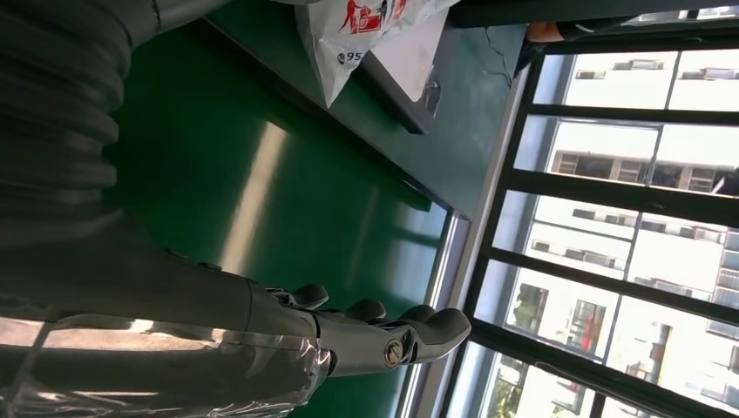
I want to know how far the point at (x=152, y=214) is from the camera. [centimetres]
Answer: approx. 29.0 centimetres
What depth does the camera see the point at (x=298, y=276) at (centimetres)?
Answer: approx. 43.6 centimetres
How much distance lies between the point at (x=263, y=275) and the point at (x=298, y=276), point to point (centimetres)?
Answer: approx. 5.2 centimetres
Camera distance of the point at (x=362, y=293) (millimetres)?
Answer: approx. 553 millimetres
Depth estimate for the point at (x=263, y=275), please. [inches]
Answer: approx. 15.5 inches
